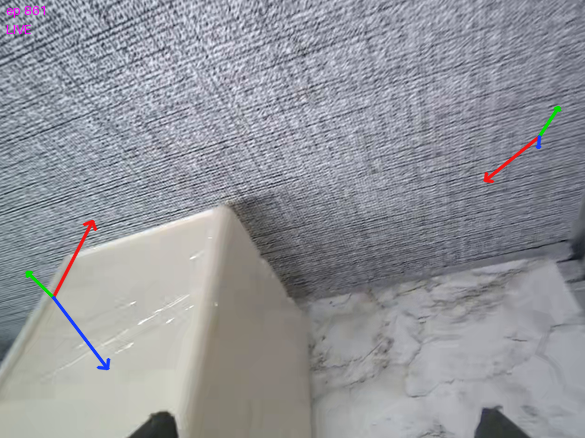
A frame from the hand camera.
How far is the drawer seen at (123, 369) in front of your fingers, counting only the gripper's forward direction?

about 9.4 centimetres

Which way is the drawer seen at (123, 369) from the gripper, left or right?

left

